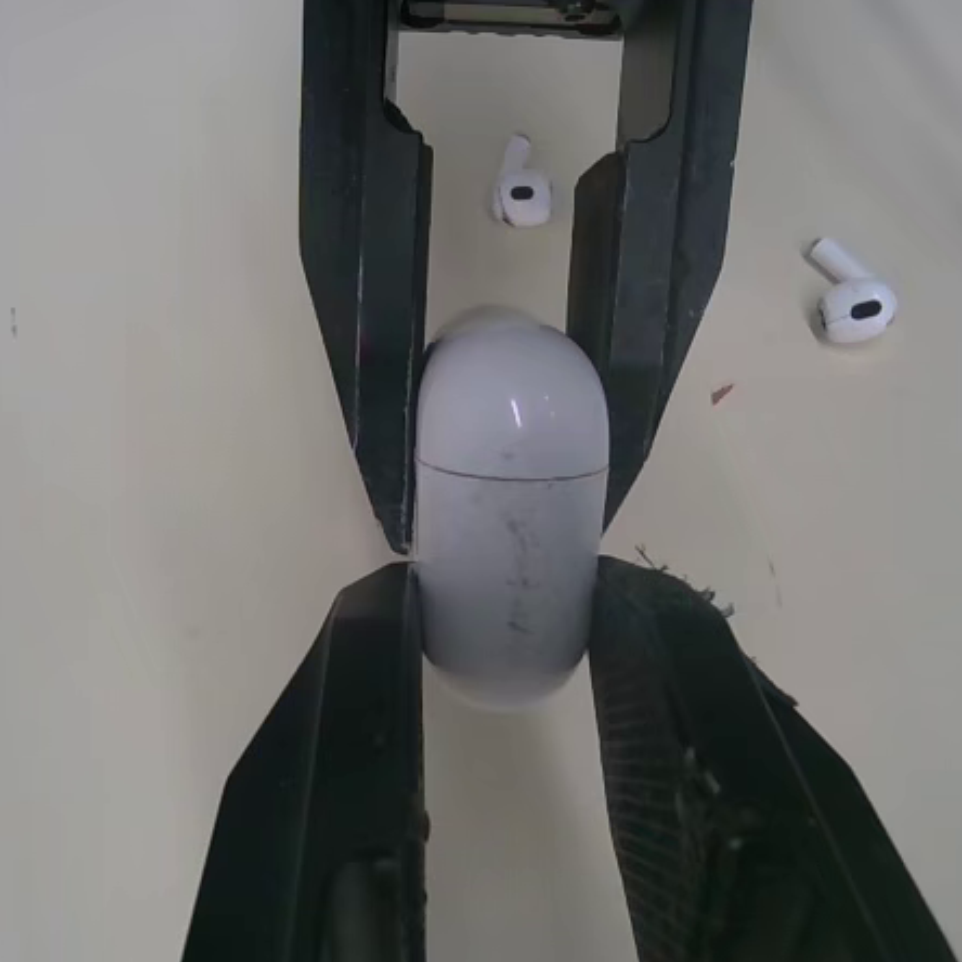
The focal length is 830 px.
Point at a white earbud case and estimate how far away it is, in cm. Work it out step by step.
Location: (512, 505)
Edge pixels: (500, 702), (517, 315)
Apparent size = √((517 - 500)² + (702 - 315)²) = 387 px
Real size ≈ 4.1 cm
Distance from the camera = focal length × real size / apparent size = 830 × 4.1 / 387 = 8.8 cm
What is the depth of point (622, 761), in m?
0.078
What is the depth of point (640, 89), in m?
0.101
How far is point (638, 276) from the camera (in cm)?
9.6
